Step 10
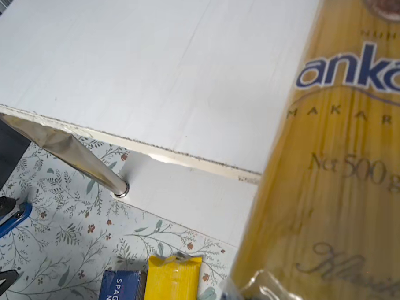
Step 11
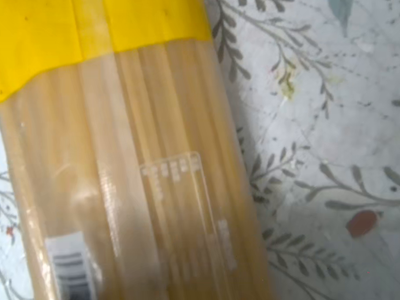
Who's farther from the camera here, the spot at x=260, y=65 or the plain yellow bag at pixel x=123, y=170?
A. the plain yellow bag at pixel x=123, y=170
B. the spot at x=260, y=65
B
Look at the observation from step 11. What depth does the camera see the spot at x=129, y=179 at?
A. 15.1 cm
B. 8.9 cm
B
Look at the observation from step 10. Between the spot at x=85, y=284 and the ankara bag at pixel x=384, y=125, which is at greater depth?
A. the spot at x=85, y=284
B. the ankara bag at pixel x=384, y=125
A
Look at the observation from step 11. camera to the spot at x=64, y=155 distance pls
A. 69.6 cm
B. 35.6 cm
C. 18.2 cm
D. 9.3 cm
D
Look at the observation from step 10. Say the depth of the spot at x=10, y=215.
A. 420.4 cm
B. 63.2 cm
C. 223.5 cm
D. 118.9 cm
B
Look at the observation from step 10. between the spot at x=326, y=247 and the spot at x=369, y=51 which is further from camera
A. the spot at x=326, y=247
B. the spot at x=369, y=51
B
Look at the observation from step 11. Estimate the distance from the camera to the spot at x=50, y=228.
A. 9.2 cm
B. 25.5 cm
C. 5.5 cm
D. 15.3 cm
A
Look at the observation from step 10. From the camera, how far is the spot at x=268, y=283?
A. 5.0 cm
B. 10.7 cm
B
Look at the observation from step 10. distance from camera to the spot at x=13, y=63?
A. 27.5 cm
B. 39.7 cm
A
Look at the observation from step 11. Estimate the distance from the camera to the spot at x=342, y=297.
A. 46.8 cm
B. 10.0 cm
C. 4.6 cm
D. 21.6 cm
B
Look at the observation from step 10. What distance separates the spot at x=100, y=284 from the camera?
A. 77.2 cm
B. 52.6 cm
B
